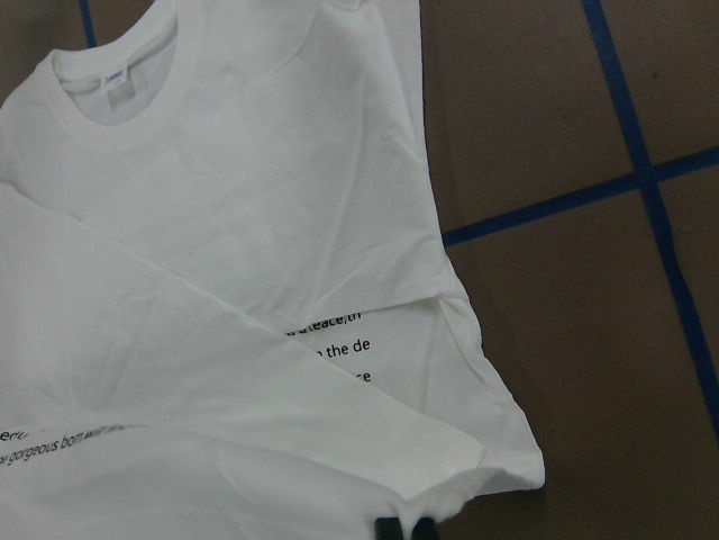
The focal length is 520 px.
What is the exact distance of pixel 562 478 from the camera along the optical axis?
0.33m

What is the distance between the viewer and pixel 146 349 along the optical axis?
45.3 cm

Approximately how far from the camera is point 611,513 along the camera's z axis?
1.059 ft

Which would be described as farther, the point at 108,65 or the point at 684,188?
the point at 108,65

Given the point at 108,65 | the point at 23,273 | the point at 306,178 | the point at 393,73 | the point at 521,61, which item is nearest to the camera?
the point at 521,61

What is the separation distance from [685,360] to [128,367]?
0.43 m

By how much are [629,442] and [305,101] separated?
1.062 feet

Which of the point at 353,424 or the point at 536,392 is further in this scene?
the point at 353,424

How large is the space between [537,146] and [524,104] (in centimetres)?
3.0

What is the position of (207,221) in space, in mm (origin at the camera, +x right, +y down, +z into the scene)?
(-127, -39, 431)

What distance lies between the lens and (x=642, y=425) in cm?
31.7

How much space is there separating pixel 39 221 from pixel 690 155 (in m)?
0.55

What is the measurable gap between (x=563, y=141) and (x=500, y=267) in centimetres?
9.0

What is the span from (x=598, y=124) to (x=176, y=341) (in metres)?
0.36

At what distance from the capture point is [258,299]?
1.348ft

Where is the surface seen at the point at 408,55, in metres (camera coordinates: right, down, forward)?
(0.033, -0.149, 0.365)

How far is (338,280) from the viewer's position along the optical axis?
38.5 centimetres

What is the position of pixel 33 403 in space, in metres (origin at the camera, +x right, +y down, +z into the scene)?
(-0.320, 0.132, 0.506)

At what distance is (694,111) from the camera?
30.7 centimetres

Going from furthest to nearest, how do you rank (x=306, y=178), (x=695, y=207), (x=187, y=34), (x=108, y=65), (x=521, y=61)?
(x=108, y=65)
(x=187, y=34)
(x=306, y=178)
(x=521, y=61)
(x=695, y=207)

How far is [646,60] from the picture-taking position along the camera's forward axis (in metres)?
0.32

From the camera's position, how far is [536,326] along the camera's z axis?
1.113ft

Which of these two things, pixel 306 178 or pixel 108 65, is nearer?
pixel 306 178
